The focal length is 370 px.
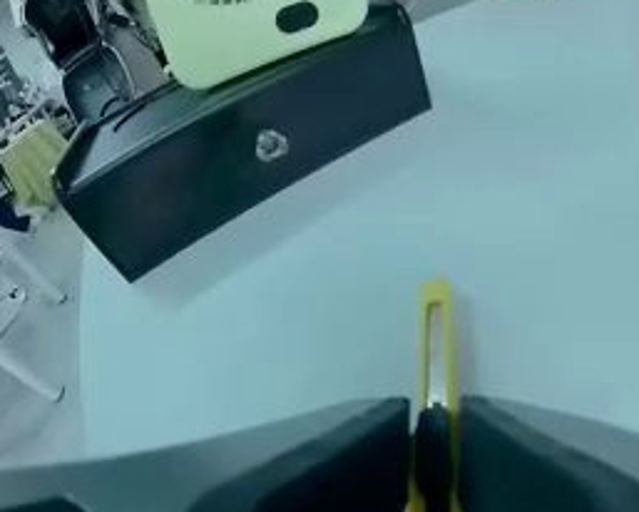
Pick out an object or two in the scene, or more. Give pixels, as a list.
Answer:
- utility knife (436, 386)

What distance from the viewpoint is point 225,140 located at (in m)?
0.225

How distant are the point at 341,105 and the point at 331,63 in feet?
0.095

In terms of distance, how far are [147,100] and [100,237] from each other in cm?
13.8

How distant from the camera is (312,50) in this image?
22.6cm

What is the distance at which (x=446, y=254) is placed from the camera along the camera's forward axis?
17.2 centimetres

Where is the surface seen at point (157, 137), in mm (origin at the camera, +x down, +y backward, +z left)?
(-64, -212, 94)

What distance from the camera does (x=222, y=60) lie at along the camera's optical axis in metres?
0.229

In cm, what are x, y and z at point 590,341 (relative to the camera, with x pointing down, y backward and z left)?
(3.6, -11.6, -9.8)

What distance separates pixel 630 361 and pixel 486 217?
0.098 meters

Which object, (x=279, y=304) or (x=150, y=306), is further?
(x=150, y=306)

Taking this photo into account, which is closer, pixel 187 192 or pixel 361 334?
pixel 361 334

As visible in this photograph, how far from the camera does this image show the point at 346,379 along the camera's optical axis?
0.497 feet

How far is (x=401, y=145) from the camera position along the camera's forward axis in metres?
0.247

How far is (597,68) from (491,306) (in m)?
0.253

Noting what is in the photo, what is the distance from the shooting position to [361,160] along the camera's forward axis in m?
0.251

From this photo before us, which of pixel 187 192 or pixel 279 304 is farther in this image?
pixel 187 192

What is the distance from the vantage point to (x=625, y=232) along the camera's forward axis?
0.445 feet
